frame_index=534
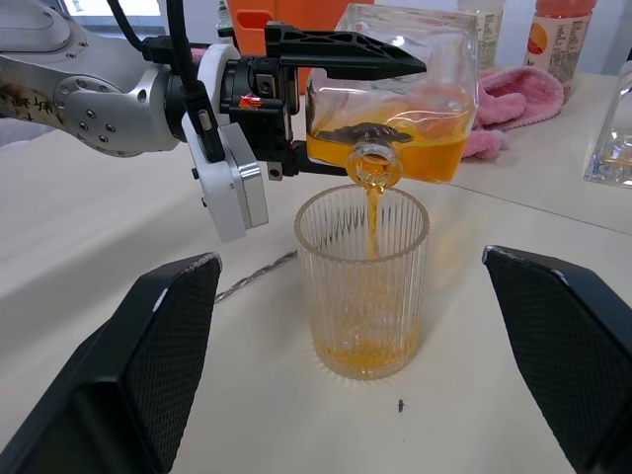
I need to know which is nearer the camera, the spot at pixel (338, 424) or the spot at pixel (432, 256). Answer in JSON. {"estimate": "spot at pixel (338, 424)"}
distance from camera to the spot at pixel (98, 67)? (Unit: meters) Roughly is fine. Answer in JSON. {"estimate_m": 0.21}
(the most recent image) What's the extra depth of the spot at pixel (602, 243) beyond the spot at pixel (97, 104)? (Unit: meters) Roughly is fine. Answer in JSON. {"estimate_m": 0.08}
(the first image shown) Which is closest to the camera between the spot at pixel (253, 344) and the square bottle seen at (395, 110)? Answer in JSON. {"estimate": "square bottle seen at (395, 110)"}
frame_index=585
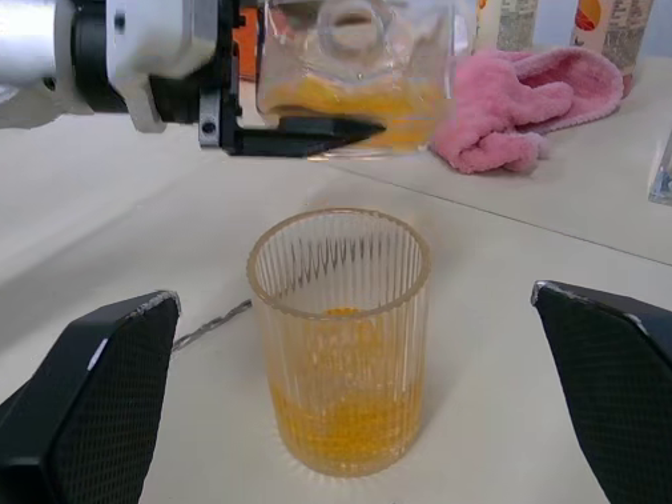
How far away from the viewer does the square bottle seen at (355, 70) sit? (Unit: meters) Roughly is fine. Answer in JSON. {"estimate_m": 0.23}
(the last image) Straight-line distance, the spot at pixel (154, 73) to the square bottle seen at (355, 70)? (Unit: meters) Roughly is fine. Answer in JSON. {"estimate_m": 0.08}
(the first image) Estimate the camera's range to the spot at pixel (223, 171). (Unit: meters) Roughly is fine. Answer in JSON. {"estimate_m": 0.17}
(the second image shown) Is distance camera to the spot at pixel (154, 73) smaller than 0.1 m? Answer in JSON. {"estimate": false}
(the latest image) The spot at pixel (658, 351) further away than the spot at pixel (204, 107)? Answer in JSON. {"estimate": false}
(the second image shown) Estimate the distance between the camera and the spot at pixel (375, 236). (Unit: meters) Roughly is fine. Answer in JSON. {"estimate_m": 0.22}
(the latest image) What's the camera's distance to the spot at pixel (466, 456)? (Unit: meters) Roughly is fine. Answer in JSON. {"estimate_m": 0.23}
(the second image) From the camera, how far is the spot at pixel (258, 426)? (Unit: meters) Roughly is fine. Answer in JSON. {"estimate_m": 0.25}
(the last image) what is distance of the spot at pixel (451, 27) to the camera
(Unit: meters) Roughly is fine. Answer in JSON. {"estimate_m": 0.23}
